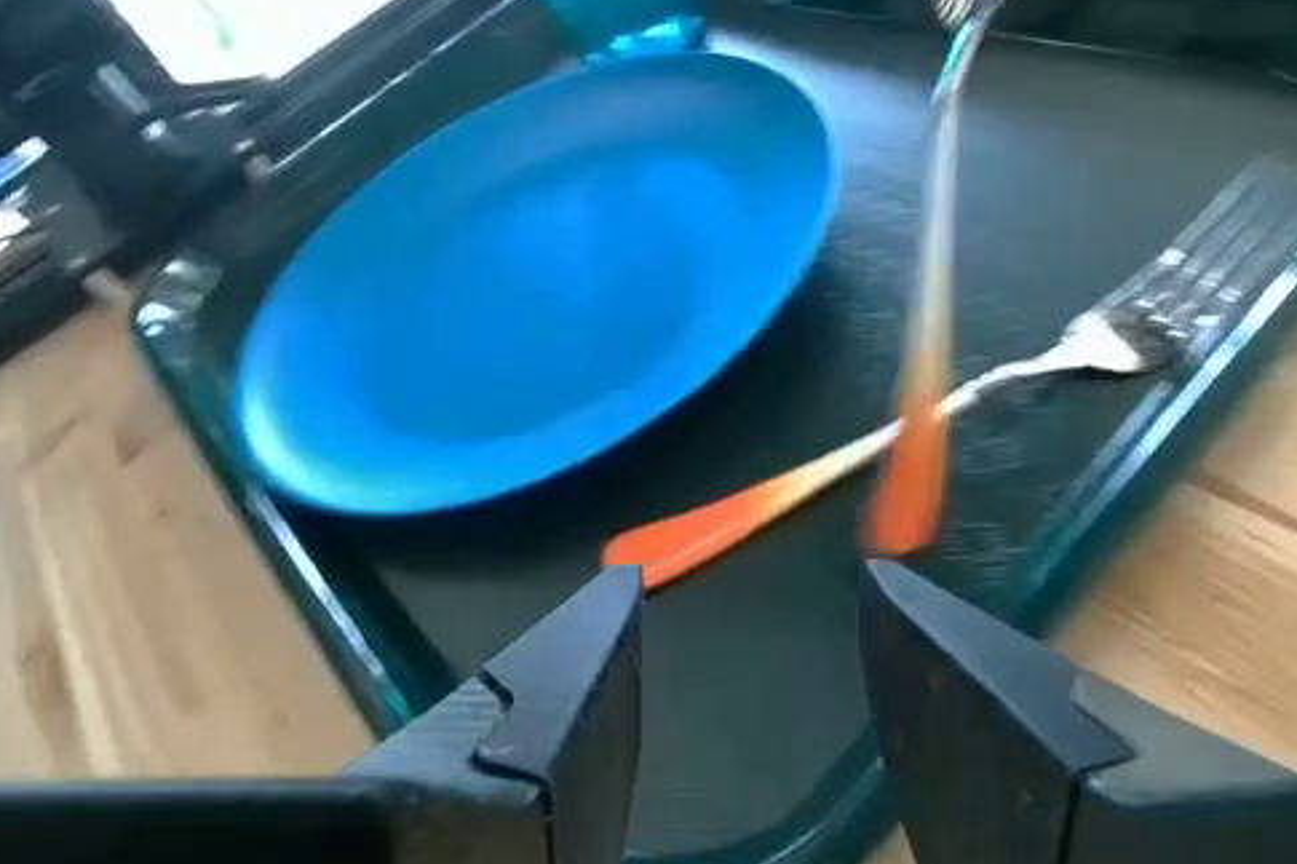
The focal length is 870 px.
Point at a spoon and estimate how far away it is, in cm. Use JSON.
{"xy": [905, 490], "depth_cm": 23.2}
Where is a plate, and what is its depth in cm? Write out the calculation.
Position in the image: (517, 298)
Edge pixels: (252, 457), (817, 109)
Size in pixels = sqrt((817 - 252)^2 + (457 - 109)^2) = 664 px
Physical size ≈ 23.7 cm
Depth = focal length * physical size / size in pixels = 870 * 23.7 / 664 = 31.1 cm
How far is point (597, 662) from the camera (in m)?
0.076
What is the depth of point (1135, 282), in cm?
24.9
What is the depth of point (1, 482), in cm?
39.6
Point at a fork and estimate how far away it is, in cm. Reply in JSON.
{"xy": [1135, 335], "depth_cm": 23.7}
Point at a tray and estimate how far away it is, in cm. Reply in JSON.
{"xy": [1153, 76], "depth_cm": 30.4}
